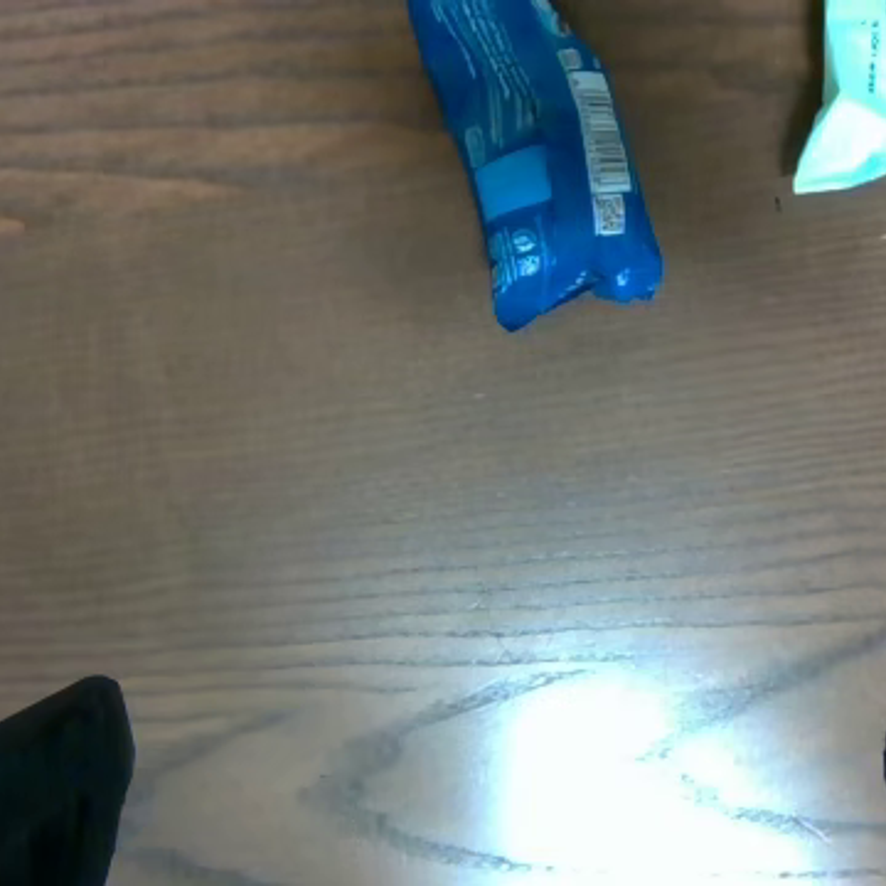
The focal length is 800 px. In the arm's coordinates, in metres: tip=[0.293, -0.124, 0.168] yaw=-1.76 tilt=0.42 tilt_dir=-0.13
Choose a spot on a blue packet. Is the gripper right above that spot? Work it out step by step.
Blue packet: pixel (535, 161)
Where the gripper would land: (515, 526)
Error right in the picture ~ 0.006 m
Error up in the picture ~ 0.112 m
Picture right, in the arm's axes = (cos(yaw), sin(yaw)) = (cos(-1.76), sin(-1.76)) = (-0.188, -0.982)
Picture up, in the arm's axes = (-sin(yaw), cos(yaw)) = (0.982, -0.188)
Move = error right * picture right + error up * picture up = 0.006 * (-0.188, -0.982) + 0.112 * (0.982, -0.188) = (0.109, -0.027) m
Goal = tip + move = (0.293, -0.124) + (0.109, -0.027) = (0.402, -0.151) m
Length of the move = sqrt(0.109**2 + (-0.027)**2) = 0.112 m
Lined up (within 0.02 m)? 0.112 >= 0.02, so no
